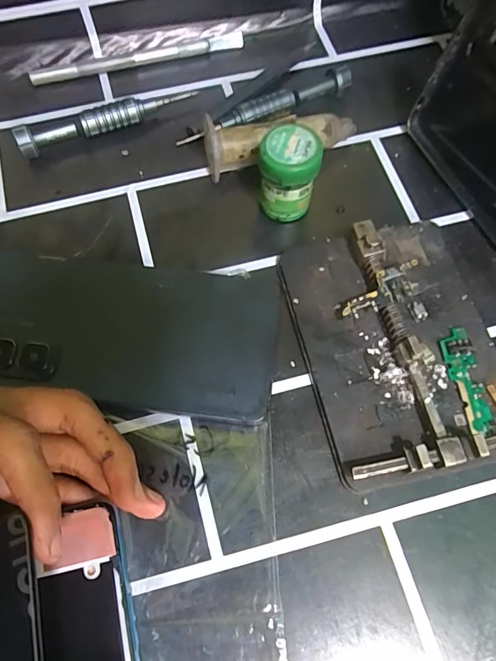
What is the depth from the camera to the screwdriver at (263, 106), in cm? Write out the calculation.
Edge pixels: (177, 141), (352, 75)
Real size parallel to the image plane ≈ 11.4 cm
Size in the image = sqrt((352 - 177)^2 + (141 - 75)^2) = 187 px
Focal length ≈ 430 px
Depth = focal length * real size / size in the image = 430 * 11.4 / 187 = 26.2 cm
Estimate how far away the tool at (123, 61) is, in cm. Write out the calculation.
Edge pixels: (30, 81), (244, 39)
Real size parallel to the image plane ≈ 14.4 cm
Size in the image = sqrt((244 - 30)^2 + (81 - 39)^2) = 218 px
Depth = focal length * real size / size in the image = 430 * 14.4 / 218 = 28.4 cm
